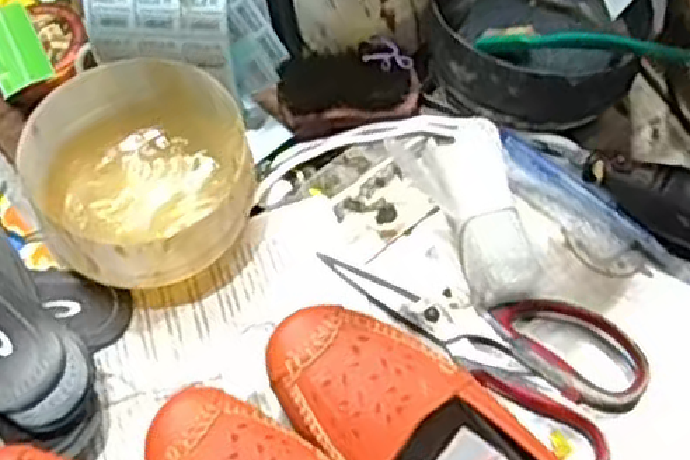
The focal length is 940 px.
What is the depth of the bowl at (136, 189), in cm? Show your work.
Opposite edges: (17, 175), (256, 175)
True size ~ 16.3 cm
Size in pixels = 256 - 17 = 239 px
Distance from the camera = focal length * true size / size in pixels = 940 * 16.3 / 239 = 64.1 cm
